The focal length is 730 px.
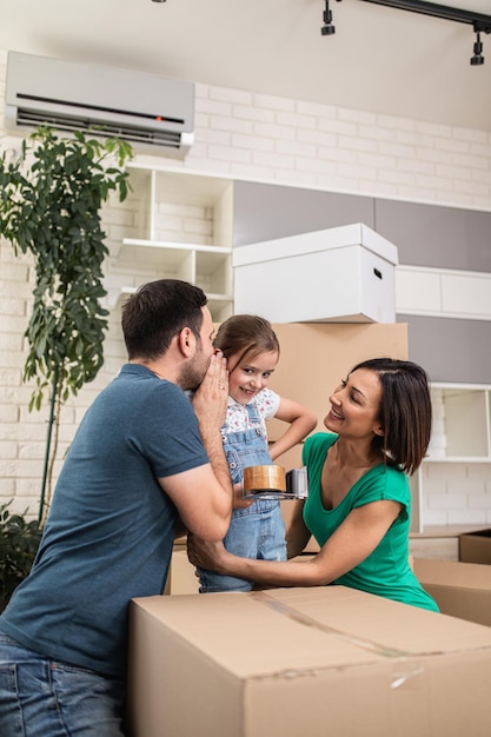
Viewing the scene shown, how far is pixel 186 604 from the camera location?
41.3 inches

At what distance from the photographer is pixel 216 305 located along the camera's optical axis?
124 inches

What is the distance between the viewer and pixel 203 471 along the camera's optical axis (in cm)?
117

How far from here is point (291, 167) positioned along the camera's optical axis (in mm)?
3848

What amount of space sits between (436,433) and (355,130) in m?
1.70

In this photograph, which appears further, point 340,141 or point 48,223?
point 340,141

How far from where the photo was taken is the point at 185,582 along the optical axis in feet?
7.35

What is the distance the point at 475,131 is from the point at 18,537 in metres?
3.32

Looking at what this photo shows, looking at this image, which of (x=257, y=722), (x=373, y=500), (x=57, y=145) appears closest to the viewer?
(x=257, y=722)

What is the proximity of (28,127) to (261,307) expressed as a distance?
4.98 feet

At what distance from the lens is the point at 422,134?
13.5 ft

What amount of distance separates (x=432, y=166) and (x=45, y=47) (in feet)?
7.04

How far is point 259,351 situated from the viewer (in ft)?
6.55

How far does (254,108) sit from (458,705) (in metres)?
3.48

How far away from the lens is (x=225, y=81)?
371cm

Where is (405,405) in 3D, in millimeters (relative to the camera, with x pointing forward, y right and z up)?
(1597, 349, -81)

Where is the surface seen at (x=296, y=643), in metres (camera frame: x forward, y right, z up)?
(0.83, 0.06, -0.31)

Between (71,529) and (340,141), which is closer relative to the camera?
(71,529)

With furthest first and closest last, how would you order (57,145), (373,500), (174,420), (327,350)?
1. (57,145)
2. (327,350)
3. (373,500)
4. (174,420)

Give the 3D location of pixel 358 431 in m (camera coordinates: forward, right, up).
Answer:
(1.65, 0.26, -0.14)

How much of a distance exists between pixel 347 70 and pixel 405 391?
2508 millimetres

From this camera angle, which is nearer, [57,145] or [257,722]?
[257,722]

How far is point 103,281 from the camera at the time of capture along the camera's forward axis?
135 inches
